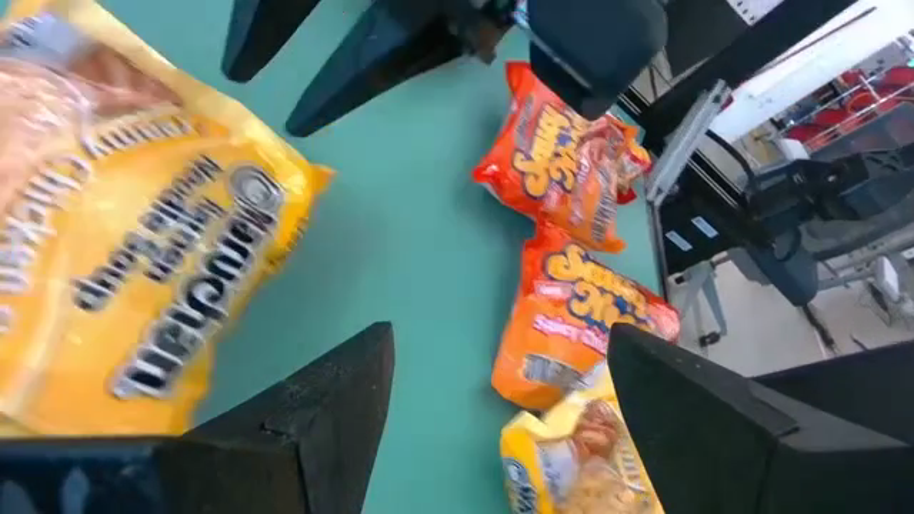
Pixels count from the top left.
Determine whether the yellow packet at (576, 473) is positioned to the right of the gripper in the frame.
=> Yes.
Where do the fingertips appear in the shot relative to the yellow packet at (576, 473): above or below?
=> Above.
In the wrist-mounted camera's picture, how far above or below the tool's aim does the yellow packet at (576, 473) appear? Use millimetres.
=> Down by 100 mm.
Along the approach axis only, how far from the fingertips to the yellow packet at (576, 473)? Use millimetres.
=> 61 mm.
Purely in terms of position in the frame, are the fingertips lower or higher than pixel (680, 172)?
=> Lower.
